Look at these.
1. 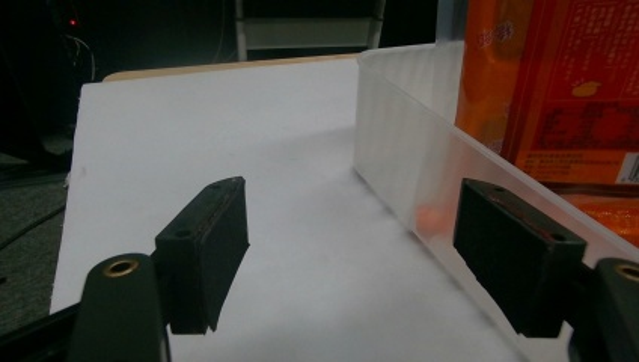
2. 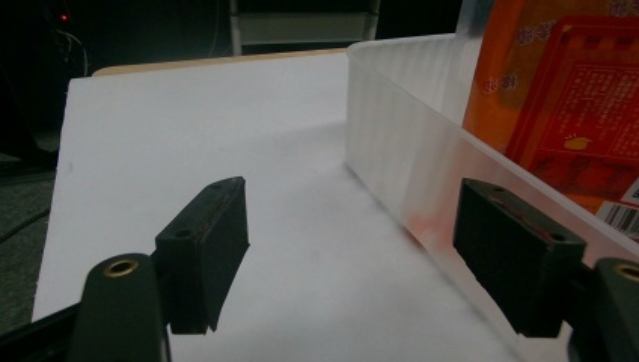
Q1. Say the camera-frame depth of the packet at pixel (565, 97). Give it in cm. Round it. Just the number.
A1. 17

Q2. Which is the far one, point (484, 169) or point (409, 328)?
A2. point (409, 328)

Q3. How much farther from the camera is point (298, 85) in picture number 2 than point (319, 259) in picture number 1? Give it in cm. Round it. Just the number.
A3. 17

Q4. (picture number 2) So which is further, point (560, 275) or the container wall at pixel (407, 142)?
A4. container wall at pixel (407, 142)

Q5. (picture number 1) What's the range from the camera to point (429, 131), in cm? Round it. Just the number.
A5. 18

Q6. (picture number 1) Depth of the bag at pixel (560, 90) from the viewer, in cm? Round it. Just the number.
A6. 19

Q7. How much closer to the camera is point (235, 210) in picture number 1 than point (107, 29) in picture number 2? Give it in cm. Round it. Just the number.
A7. 143

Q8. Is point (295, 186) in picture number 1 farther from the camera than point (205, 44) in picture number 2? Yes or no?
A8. No.

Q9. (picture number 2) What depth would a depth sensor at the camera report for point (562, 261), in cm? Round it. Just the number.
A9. 7

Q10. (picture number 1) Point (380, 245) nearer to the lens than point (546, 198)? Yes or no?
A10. No.

